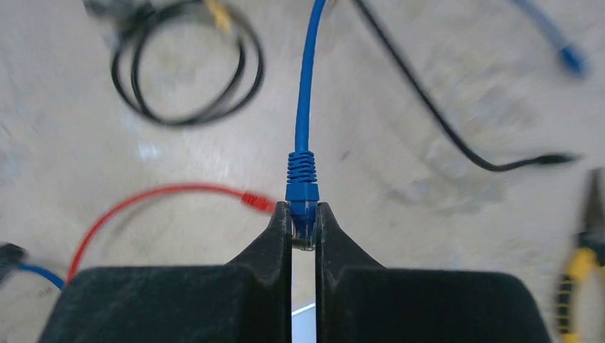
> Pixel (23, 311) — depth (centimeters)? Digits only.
28.0
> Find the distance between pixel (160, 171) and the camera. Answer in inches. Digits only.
11.7
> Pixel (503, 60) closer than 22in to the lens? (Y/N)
Y.
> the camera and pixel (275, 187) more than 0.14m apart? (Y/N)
Y.
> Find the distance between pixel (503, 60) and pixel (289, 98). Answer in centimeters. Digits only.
22.2
